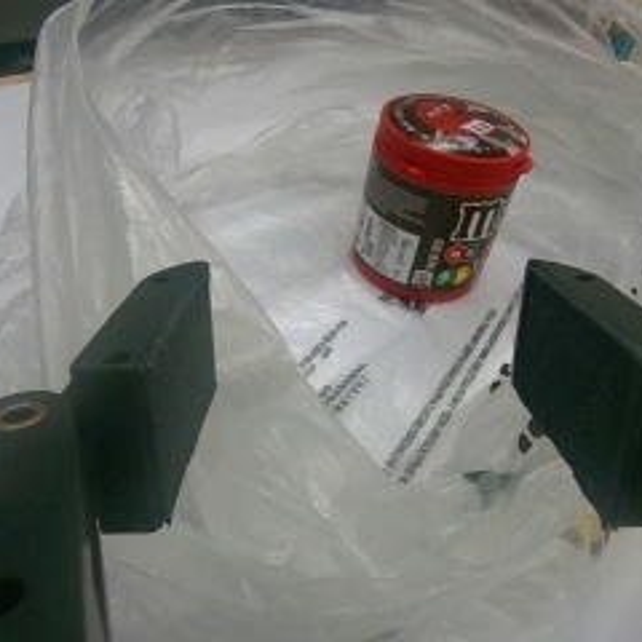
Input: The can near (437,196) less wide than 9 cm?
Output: Yes
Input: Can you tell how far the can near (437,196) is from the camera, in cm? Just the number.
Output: 23.1
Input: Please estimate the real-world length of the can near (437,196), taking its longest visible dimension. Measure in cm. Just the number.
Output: 9.2
